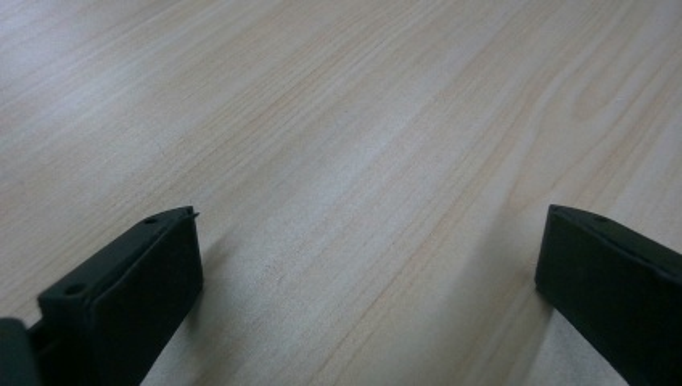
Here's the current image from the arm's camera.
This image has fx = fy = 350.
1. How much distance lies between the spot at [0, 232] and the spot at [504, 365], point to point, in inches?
5.9
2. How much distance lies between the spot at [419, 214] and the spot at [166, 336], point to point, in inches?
2.9
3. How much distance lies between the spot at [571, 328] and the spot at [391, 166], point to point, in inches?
2.7
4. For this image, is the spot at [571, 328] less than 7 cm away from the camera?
Nope
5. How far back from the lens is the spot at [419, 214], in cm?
10.9
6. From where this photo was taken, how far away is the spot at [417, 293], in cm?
9.8
